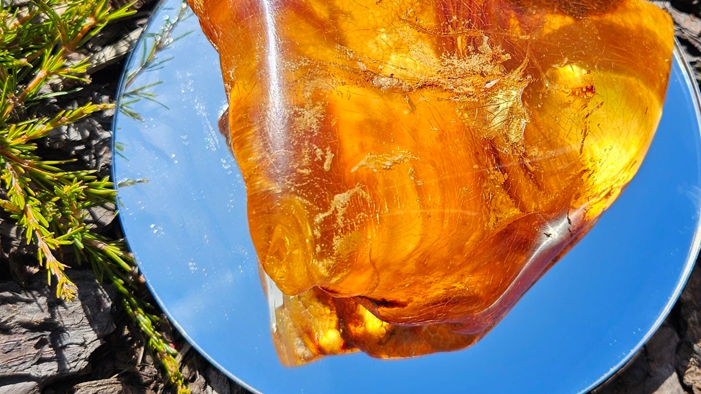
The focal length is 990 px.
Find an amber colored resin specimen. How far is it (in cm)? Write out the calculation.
Position in the image: (418, 129)
Endpoints: (229, 129), (656, 125)
Size in the image = √((656 − 229)² + (129 − 125)²) = 427 px
Actual size ≈ 13.0 cm
Distance from the camera = focal length × actual size ÷ size in the image = 990 × 13.0 ÷ 427 = 30.1 cm
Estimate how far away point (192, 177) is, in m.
0.327
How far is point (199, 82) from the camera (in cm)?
33.1
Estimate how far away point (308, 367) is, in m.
0.321
